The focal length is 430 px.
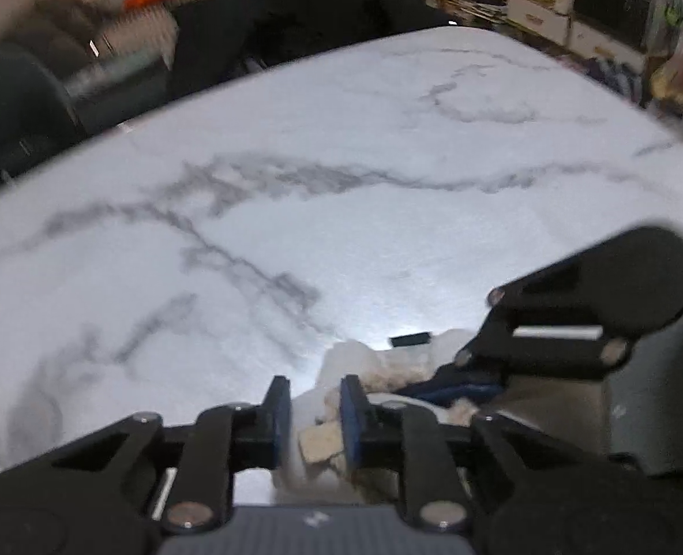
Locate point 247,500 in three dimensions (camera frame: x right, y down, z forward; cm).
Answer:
(-4.6, 11.2, 19.1)

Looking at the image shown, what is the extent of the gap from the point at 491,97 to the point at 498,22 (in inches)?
97.29

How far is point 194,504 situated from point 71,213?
0.387 meters

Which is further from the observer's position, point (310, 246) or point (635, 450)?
point (310, 246)

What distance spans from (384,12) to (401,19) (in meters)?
0.044

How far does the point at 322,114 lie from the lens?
41.2cm

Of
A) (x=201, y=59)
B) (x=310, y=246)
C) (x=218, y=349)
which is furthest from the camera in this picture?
(x=201, y=59)

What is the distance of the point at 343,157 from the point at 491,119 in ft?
0.530

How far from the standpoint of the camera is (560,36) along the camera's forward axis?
184.5 centimetres

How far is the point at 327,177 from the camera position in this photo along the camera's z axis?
0.345 metres

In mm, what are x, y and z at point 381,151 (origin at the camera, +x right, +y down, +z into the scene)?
(36, -110, 364)

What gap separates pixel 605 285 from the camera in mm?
133

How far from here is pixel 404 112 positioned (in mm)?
405

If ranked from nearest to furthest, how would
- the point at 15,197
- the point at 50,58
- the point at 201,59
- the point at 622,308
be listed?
the point at 622,308 < the point at 15,197 < the point at 201,59 < the point at 50,58

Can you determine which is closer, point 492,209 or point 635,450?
point 635,450

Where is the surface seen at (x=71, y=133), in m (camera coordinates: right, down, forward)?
(-0.599, -0.328, 0.786)

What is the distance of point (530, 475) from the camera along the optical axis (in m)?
0.066

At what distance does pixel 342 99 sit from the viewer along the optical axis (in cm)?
42.9

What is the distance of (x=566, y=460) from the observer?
0.239 ft

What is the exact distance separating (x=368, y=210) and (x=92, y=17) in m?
3.046

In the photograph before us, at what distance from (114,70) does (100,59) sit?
99.9 centimetres

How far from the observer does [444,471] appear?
0.072 m
